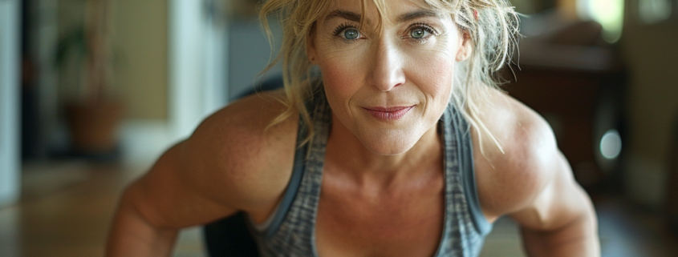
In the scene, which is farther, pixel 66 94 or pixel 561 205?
pixel 66 94

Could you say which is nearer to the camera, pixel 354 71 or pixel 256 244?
pixel 354 71

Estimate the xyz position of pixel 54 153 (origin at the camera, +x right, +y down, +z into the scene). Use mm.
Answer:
(-1615, 141, 3576)

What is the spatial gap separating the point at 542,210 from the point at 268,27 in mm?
567

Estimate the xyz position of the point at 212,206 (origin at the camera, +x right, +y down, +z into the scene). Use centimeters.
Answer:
(-21, 13, 104)

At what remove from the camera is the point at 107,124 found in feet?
11.8

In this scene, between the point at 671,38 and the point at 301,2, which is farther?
the point at 671,38

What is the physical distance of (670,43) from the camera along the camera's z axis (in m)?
2.43

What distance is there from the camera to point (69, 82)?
12.6 feet

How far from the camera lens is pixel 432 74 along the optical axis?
83cm

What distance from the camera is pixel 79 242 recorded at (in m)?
1.82

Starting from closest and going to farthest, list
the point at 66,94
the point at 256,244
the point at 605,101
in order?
1. the point at 256,244
2. the point at 605,101
3. the point at 66,94

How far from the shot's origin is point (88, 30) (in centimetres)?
355

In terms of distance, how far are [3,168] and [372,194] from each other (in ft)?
5.91

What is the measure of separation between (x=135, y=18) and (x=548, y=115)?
2628 mm

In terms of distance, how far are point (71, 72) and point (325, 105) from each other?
3.25m

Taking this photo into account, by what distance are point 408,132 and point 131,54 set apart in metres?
3.57

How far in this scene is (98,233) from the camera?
1949 millimetres

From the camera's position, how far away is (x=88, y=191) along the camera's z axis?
264 cm

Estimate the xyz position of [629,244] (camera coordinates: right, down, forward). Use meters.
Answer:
(0.87, 0.35, 1.89)

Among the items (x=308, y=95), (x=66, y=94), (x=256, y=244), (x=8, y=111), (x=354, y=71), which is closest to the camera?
(x=354, y=71)

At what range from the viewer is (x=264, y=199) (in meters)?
0.99

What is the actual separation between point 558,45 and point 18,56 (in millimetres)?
2428
